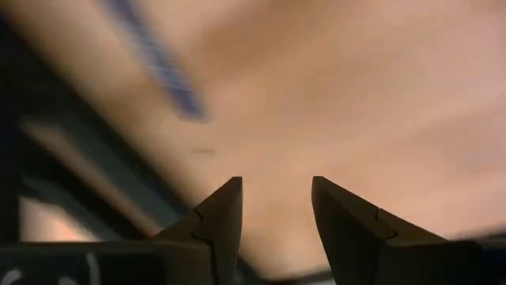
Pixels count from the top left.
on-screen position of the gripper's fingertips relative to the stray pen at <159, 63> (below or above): below
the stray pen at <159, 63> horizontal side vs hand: left
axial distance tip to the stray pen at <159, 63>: 2.9 cm
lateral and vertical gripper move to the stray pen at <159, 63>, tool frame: left 5.5 cm, up 5.0 cm
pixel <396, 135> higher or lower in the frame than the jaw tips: higher
